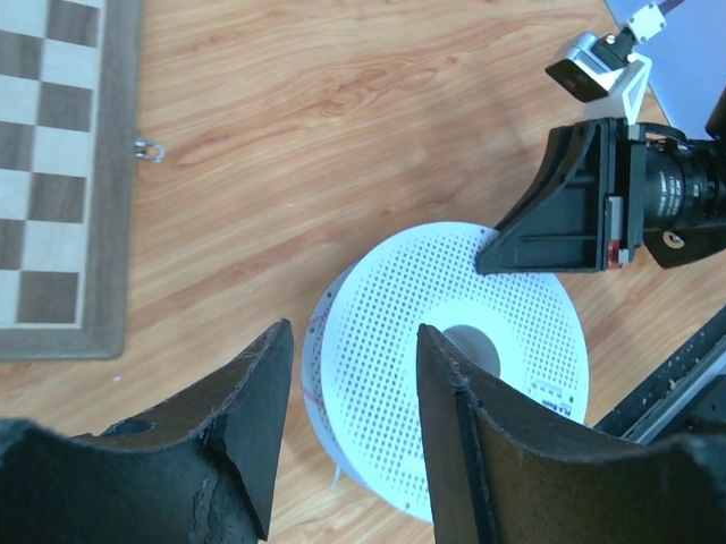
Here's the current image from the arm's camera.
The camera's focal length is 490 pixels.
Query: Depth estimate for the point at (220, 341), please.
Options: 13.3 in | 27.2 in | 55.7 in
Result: 13.3 in
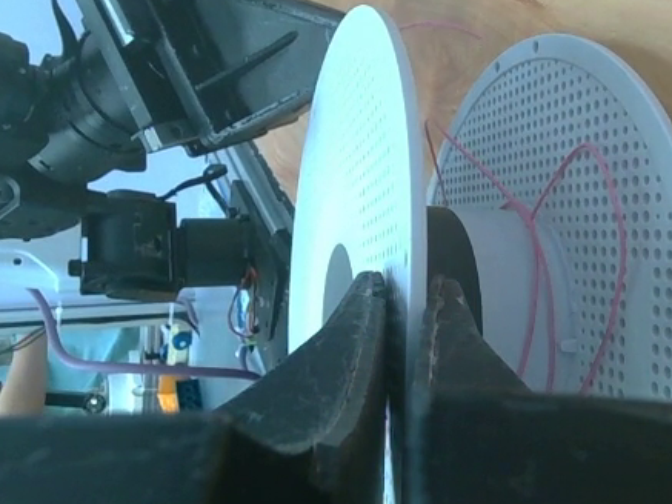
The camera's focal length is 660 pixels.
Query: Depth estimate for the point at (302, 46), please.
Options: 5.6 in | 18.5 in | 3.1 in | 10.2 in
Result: 10.2 in
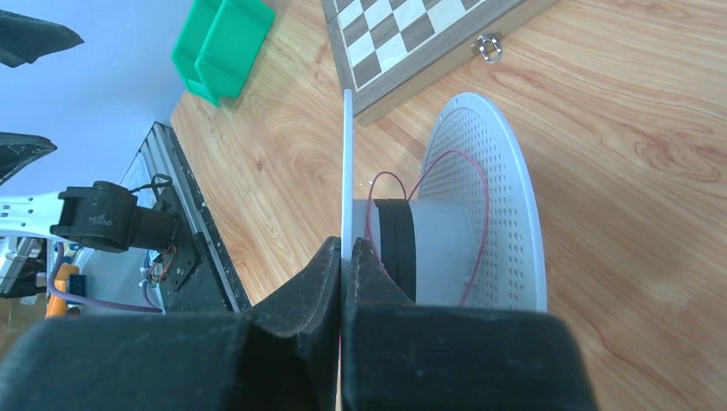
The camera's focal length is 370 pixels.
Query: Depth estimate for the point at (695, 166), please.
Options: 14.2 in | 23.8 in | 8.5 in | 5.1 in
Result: 8.5 in
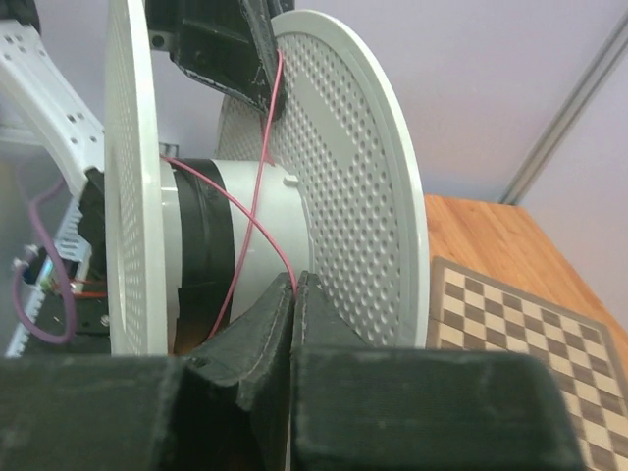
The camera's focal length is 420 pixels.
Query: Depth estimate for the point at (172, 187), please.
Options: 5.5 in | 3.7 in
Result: 5.5 in
